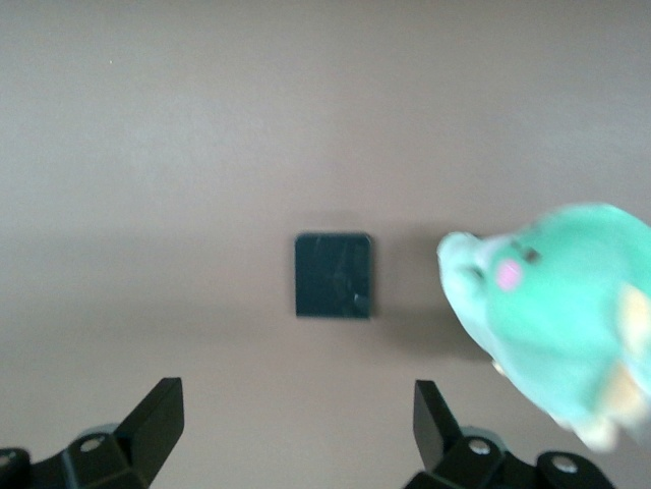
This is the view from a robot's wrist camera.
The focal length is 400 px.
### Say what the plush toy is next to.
The plush toy is next to a dark, square object with rounded corners.

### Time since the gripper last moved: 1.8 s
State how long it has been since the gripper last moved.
1.8 s

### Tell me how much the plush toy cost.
Can't tell from the photo.

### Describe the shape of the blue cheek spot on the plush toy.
The cheek spot is pink, not blue; it's roundish.

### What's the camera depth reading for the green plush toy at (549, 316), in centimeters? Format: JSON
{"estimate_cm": 20.5}

